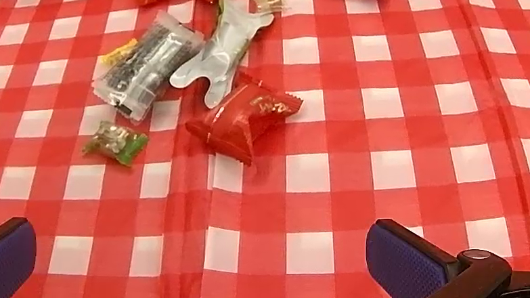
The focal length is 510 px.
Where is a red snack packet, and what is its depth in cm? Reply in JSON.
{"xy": [230, 129], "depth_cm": 32.1}
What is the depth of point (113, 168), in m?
0.352
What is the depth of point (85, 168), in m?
0.355
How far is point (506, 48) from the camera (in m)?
0.355
